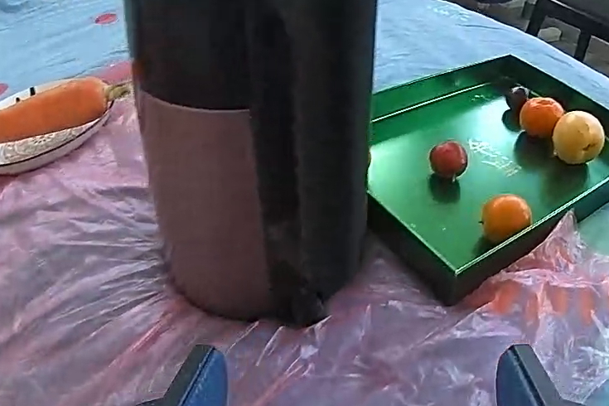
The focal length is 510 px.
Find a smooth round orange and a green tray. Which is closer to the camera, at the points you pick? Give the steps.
Smooth round orange: pixel (509, 215), depth ≈ 36.1 cm
Green tray: pixel (504, 159), depth ≈ 46.3 cm
Depths: 36.1 < 46.3
Closer to the camera: smooth round orange
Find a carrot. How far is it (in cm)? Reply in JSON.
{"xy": [75, 103], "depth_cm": 45.9}
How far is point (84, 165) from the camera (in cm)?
41.9
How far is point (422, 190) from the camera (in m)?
0.427
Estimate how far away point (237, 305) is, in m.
0.320
